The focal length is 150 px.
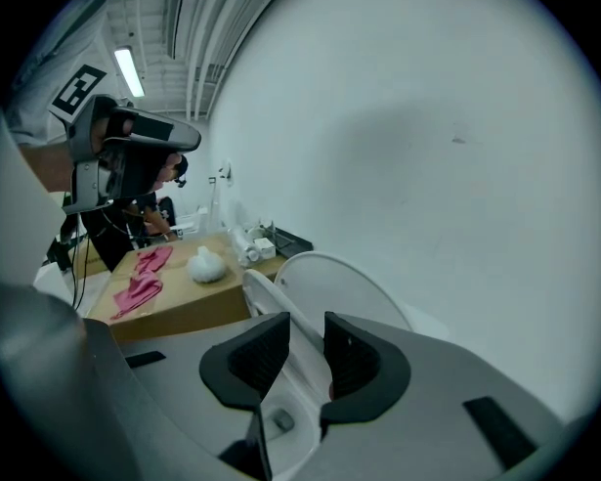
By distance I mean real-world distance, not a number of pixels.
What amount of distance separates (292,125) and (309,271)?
58.7 centimetres

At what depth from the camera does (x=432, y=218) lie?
0.234 metres

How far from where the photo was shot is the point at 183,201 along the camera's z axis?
2359mm

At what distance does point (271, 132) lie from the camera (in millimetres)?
635

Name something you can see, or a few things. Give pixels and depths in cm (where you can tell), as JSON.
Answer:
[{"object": "seat", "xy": [262, 292]}, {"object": "box", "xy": [172, 296], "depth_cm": 31.8}, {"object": "lid", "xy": [348, 285], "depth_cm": 16.1}, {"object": "wall", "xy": [427, 140]}, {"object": "pink cloth", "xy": [144, 278]}]

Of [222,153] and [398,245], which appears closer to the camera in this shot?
[398,245]

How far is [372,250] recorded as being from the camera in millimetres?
356

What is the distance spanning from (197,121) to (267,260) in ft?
11.627

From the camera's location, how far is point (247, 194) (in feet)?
3.286

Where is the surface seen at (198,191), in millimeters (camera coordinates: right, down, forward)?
(-1945, -945, 2441)

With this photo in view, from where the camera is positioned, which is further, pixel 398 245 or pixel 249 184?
pixel 249 184

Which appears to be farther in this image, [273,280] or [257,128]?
[257,128]

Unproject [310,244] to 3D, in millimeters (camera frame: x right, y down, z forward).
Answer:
(37, 16, 547)

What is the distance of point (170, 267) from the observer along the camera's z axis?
0.452 metres

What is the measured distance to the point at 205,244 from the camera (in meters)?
0.661

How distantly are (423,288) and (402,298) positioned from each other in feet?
0.201

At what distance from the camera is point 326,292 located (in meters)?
0.188

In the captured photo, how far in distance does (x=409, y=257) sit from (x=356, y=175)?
0.242 meters
